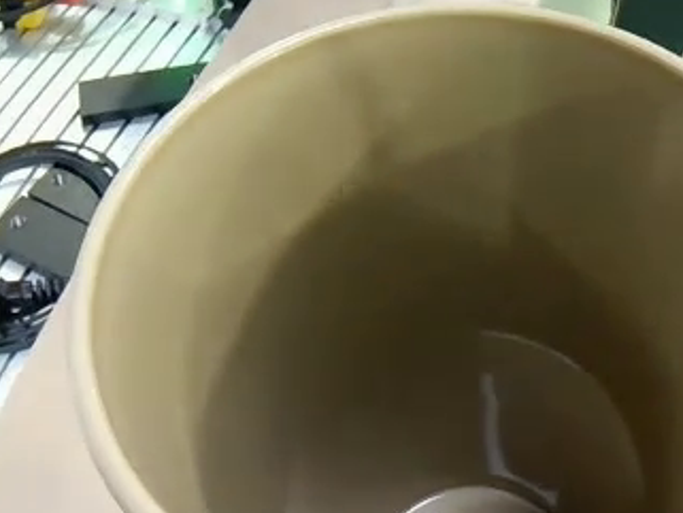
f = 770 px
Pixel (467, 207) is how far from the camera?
Approximately 14 cm.
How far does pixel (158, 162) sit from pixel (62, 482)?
Approximately 36 cm.
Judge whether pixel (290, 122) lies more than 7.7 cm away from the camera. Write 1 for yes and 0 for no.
1
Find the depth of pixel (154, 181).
Approximately 10 cm.
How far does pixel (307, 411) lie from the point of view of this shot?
Approximately 15 cm.
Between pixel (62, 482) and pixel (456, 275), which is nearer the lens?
Pixel (456, 275).
